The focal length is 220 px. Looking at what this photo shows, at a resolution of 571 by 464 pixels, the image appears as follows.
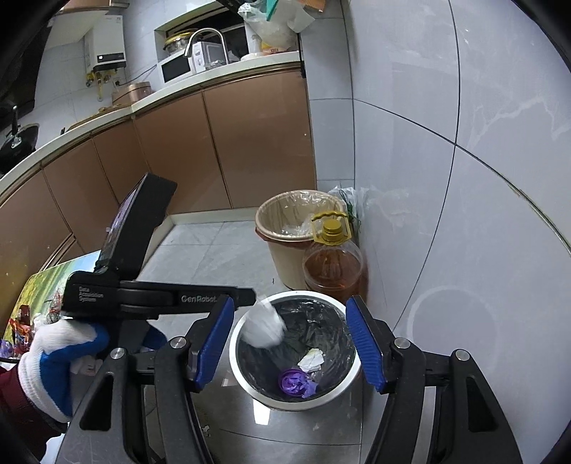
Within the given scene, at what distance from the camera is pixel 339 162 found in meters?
0.74

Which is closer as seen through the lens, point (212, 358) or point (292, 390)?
point (212, 358)

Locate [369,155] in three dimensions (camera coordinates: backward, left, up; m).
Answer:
(-0.480, -0.192, 0.212)

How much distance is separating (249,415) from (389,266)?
1.753 feet

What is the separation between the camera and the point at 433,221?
0.601ft

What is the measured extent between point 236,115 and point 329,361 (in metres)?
0.96

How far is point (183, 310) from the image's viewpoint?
0.12 metres

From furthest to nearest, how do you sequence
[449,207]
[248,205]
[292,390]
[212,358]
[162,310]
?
[248,205] → [292,390] → [449,207] → [162,310] → [212,358]

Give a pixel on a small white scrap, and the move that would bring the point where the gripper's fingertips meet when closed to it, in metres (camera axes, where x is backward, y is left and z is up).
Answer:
[311, 358], offset (-0.393, -0.054, -0.268)

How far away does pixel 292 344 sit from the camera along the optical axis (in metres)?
0.53

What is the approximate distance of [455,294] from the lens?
140 millimetres

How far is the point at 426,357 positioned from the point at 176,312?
13.5cm

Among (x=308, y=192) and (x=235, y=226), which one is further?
(x=235, y=226)

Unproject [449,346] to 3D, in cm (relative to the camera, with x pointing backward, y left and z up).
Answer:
(-13.7, -13.6, -8.9)

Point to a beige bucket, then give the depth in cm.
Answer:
[286,257], 66.5 cm

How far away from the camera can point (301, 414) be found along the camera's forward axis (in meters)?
0.46

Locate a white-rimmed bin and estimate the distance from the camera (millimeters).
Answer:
(235, 360), 354 millimeters

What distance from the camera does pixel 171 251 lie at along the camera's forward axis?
1084 millimetres

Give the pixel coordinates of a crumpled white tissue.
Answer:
[263,326]

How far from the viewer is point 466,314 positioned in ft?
0.39

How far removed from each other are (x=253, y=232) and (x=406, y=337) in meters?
0.94
